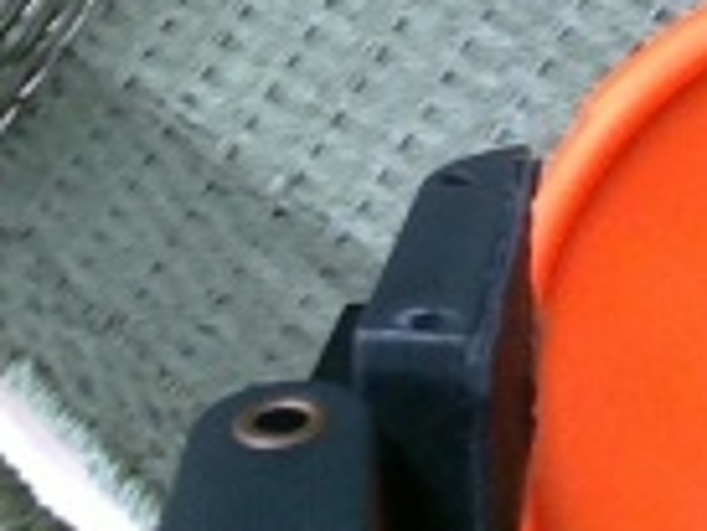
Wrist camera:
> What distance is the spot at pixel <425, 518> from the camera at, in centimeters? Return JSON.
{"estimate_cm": 7.5}
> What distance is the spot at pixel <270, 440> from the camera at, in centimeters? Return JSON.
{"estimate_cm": 7.0}
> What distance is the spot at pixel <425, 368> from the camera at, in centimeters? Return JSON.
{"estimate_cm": 7.2}
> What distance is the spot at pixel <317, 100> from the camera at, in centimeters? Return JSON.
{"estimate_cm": 32.5}
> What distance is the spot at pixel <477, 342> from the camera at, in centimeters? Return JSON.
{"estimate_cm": 7.2}
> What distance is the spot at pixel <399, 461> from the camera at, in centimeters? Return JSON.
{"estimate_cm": 7.4}
